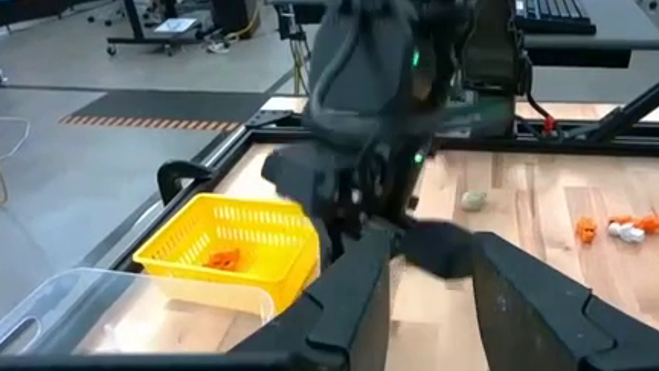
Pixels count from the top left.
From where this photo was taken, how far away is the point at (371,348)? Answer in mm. 75mm
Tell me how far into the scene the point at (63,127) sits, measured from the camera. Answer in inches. 128.5in
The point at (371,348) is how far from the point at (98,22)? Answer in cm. 625.3cm
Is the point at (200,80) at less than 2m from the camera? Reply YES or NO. NO
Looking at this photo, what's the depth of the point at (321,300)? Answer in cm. 7.4cm
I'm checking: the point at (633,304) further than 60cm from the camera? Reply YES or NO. NO
